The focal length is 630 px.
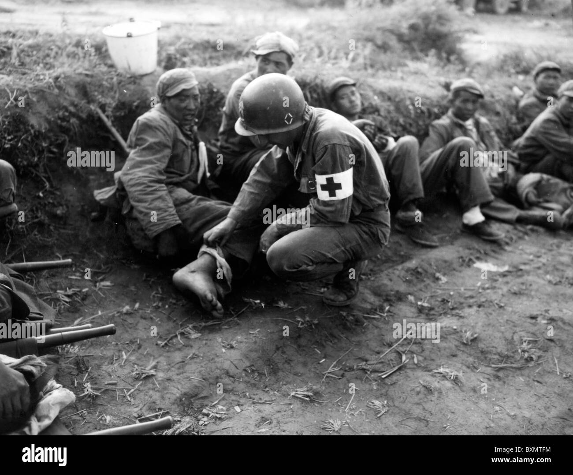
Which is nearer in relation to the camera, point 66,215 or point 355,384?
point 355,384

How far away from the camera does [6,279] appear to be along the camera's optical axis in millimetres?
3572

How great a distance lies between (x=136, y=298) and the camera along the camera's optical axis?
16.2 feet

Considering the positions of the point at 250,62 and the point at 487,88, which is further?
the point at 487,88

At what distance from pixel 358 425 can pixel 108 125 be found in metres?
3.52

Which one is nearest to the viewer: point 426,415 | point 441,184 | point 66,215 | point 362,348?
point 426,415

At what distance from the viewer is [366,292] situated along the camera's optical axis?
5191mm

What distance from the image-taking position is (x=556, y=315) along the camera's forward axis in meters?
4.92

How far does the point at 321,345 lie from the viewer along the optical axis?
177 inches

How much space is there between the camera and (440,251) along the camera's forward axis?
6.03m

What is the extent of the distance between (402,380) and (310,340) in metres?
0.72

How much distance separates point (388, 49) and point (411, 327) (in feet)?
17.0

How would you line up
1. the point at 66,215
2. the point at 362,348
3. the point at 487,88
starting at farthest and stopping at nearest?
the point at 487,88 → the point at 66,215 → the point at 362,348

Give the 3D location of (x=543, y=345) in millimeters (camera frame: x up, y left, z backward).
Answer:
(-777, -1854, -4559)

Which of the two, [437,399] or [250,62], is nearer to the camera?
[437,399]

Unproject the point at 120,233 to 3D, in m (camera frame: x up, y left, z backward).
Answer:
(0.03, 1.39, -5.31)

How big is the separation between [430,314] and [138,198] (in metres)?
2.45

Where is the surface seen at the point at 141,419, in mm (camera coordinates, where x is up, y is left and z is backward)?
(-1050, 839, -3652)

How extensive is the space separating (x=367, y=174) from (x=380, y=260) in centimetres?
152

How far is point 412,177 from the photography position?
5918mm

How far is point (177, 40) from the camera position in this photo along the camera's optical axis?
723cm

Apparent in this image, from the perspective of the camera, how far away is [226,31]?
7945 millimetres

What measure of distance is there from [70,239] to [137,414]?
2124mm
